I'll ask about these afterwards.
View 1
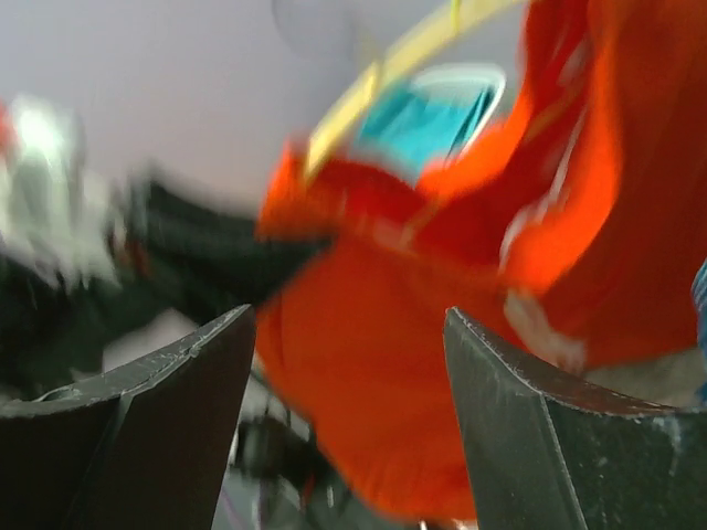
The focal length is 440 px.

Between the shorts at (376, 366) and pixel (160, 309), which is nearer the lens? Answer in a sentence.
Weighing pixel (160, 309) against the shorts at (376, 366) for camera distance, the nearer is pixel (160, 309).
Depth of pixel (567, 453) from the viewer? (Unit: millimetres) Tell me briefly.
The distance from the camera to pixel (567, 453) is 56mm.
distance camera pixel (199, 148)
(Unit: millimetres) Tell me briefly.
Looking through the camera, pixel (199, 148) is about 742mm away.
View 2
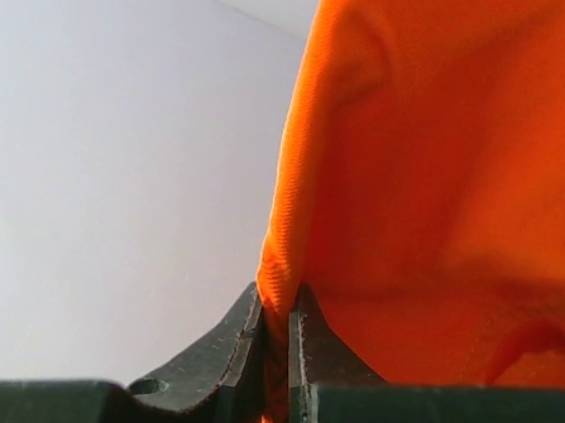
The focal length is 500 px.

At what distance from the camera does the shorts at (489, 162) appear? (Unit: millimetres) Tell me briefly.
From the lens, the shorts at (489, 162) are about 169mm away.
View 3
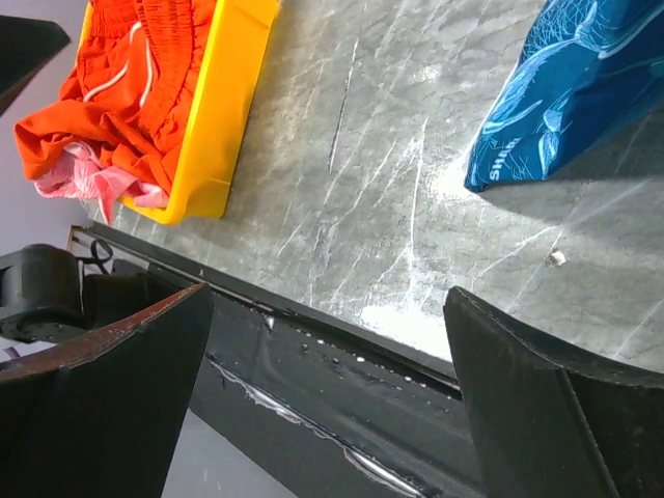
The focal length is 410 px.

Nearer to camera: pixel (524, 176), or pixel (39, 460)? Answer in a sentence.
The nearer to the camera, of pixel (524, 176) and pixel (39, 460), is pixel (39, 460).
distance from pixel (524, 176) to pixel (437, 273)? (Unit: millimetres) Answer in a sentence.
The actual distance between pixel (524, 176) and pixel (437, 273) is close to 87mm.
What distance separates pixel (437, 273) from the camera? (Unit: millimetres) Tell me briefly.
The camera sees pixel (437, 273) at a depth of 254mm.
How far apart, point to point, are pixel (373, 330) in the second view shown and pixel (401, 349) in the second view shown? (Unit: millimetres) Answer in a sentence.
The vector from pixel (373, 330) in the second view shown to pixel (401, 349) in the second view shown has a length of 14mm.
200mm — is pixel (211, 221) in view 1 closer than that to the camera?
no
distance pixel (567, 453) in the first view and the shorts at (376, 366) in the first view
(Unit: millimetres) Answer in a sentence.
The straight-line distance between pixel (567, 453) in the first view and the shorts at (376, 366) in the first view is 312mm.
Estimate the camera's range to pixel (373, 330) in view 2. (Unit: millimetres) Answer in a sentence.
Looking through the camera, pixel (373, 330) in view 2 is about 175mm away.
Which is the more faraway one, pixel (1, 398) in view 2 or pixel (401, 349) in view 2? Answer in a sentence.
Comparing how far pixel (1, 398) in view 2 and pixel (401, 349) in view 2 are from the camera, the farther is pixel (401, 349) in view 2.
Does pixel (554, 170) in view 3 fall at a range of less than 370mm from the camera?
yes
